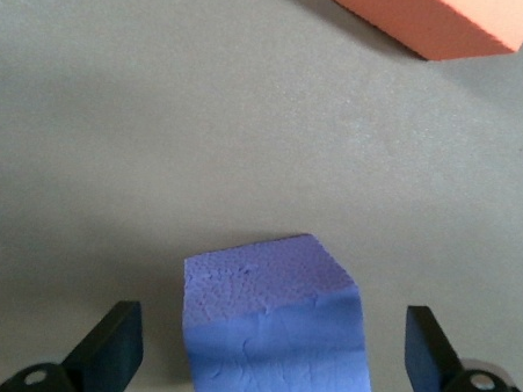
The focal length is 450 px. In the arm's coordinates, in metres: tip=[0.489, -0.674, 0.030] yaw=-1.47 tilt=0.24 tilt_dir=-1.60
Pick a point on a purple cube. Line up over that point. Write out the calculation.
Purple cube: at (263, 281)
Spot straight below the gripper: (274, 328)
Error right in the image ≈ -0.004 m
Error up in the image ≈ 0.021 m
Image right, in the arm's axes = (cos(yaw), sin(yaw)) = (cos(-1.47), sin(-1.47)) = (0.101, -0.995)
Image up, in the arm's axes = (-sin(yaw), cos(yaw)) = (0.995, 0.101)
Move = error right × image right + error up × image up = -0.004 × (0.101, -0.995) + 0.021 × (0.995, 0.101) = (0.020, 0.006) m
New position = tip + move = (0.489, -0.674) + (0.020, 0.006) = (0.509, -0.668) m
Length of the move = √(0.020² + 0.006²) = 0.021 m
Lined up already (within 0.02 m)? 0.021 ≥ 0.02, so no
